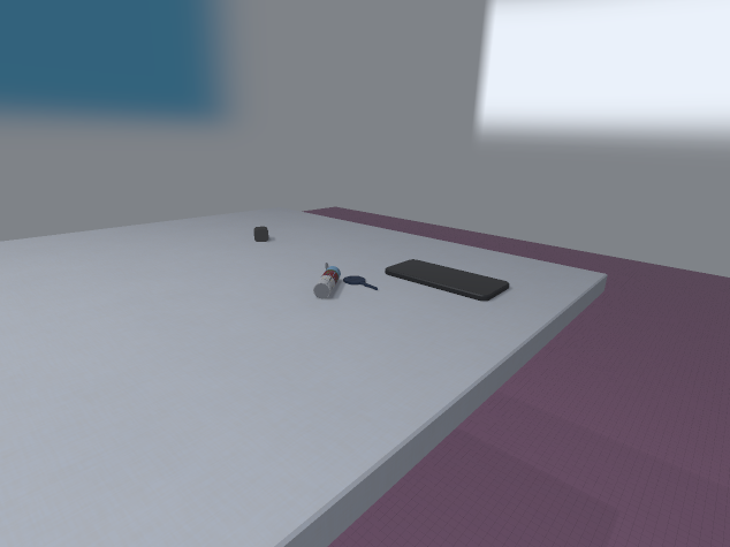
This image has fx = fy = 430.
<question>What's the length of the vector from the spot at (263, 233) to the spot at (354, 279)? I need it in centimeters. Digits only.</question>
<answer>26.7</answer>
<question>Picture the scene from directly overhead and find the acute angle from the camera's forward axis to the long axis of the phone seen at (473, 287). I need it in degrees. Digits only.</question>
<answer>50</answer>
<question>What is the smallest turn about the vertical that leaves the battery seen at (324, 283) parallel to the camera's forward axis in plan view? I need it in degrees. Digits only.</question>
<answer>6</answer>
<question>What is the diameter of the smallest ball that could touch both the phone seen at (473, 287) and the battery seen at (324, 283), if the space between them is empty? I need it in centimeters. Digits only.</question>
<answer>7.2</answer>
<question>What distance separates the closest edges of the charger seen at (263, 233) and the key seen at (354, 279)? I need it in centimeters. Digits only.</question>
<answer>24.8</answer>
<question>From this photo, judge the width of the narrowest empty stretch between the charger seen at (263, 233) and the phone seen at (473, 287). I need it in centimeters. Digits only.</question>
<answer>26.2</answer>
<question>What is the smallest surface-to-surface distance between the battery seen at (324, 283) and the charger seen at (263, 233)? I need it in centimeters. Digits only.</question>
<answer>24.0</answer>
